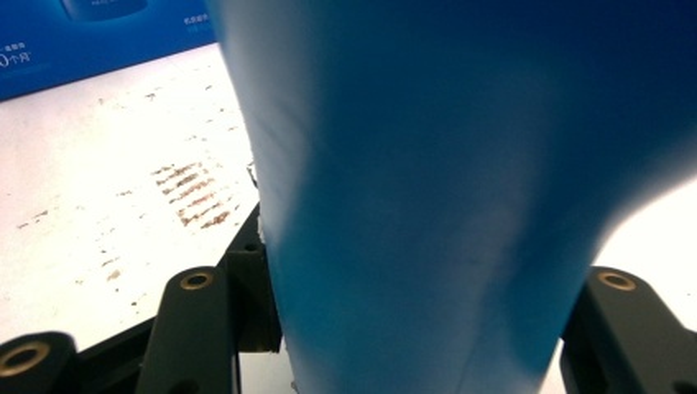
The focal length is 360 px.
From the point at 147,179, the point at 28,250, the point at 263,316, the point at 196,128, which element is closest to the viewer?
the point at 263,316

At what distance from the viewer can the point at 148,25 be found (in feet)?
1.150

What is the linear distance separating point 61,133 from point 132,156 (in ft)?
0.253

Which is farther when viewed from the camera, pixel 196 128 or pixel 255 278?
pixel 196 128

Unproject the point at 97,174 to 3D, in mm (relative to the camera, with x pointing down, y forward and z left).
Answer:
(-14, 232, 163)

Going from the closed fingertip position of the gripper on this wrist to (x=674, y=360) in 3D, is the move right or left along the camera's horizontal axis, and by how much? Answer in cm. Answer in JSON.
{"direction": "right", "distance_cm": 3.9}

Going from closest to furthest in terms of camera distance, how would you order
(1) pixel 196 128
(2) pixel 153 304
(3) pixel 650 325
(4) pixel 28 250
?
(3) pixel 650 325 → (2) pixel 153 304 → (4) pixel 28 250 → (1) pixel 196 128

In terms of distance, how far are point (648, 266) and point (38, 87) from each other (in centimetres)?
46.6

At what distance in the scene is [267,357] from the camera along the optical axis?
135 mm

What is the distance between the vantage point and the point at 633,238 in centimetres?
17.9

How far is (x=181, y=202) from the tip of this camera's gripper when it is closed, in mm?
144

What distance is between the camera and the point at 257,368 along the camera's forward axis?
0.440ft

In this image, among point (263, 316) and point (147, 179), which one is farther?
point (147, 179)

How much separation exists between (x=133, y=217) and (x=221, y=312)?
0.555 ft

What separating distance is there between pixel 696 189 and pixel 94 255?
0.332m

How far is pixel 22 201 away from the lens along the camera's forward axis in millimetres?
215

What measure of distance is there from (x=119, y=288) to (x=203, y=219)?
0.170 ft

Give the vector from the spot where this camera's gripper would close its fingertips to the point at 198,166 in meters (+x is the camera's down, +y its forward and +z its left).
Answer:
(-0.026, 0.122, 0.107)

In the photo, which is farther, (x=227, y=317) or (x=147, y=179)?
(x=147, y=179)

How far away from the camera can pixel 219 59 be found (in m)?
0.366

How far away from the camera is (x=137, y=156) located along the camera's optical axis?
24.4 centimetres

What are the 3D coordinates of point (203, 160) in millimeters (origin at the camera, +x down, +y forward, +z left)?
(-24, 240, 98)

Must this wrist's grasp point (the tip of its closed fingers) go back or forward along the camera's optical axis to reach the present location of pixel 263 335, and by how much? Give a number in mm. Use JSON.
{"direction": "back", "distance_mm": 33}

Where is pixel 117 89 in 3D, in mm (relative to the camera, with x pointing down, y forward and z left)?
(-98, 324, 210)

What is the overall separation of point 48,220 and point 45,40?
20.4 centimetres

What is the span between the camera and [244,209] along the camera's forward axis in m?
0.204

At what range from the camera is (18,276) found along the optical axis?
0.174 m
